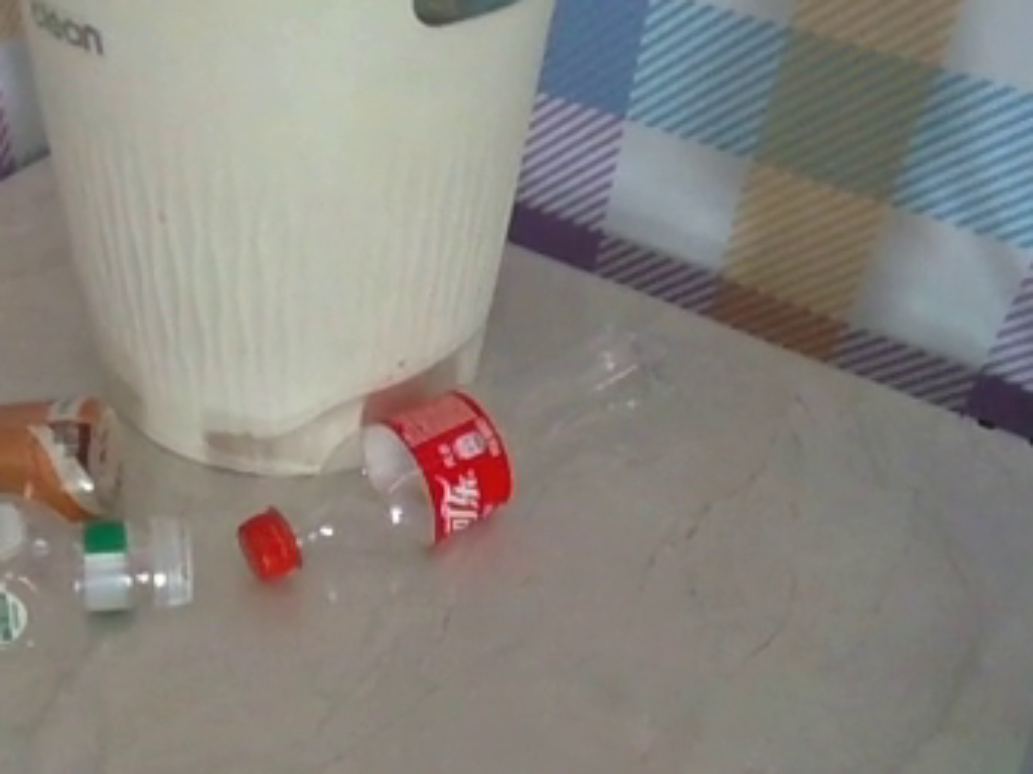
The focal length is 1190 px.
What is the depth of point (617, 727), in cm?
51.2
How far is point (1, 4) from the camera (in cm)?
80.8
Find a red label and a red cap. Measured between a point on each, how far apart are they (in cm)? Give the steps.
Red label: pixel (457, 445), depth: about 56.2 cm
Red cap: pixel (267, 542), depth: about 54.3 cm
Gap in the image plane: about 9.8 cm
Depth gap = 56.2 - 54.3 = 1.9 cm
Total distance = sqrt(gap in the image plane^2 + depth gap^2) = sqrt(9.8^2 + 1.9^2) = 10.0 cm
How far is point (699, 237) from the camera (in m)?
0.804
